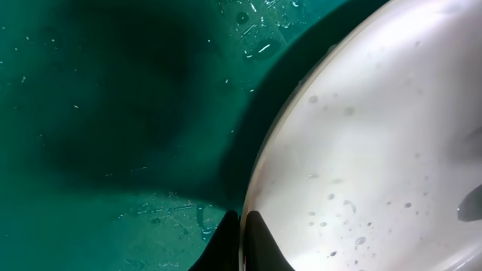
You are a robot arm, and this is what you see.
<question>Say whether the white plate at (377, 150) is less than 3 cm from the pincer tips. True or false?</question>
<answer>False</answer>
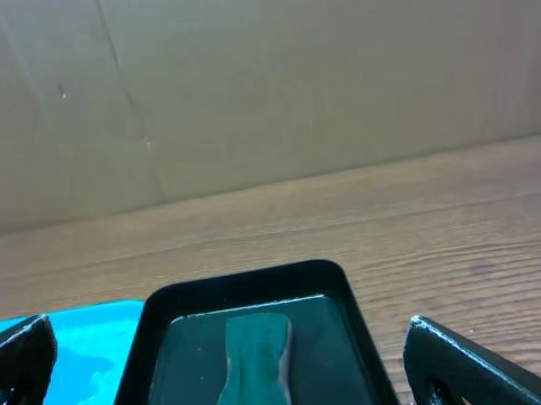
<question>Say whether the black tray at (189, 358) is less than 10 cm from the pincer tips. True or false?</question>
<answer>False</answer>
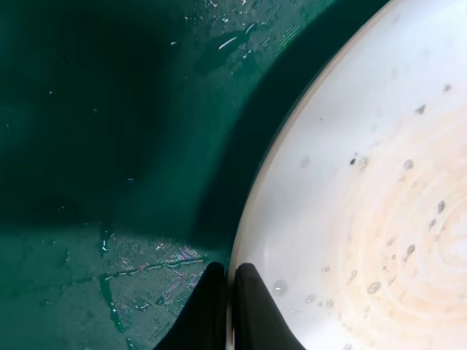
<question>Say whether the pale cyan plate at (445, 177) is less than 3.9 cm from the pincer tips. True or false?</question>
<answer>False</answer>
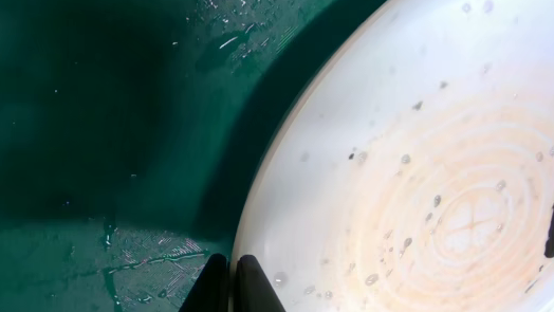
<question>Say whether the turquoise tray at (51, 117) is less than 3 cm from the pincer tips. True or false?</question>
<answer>False</answer>
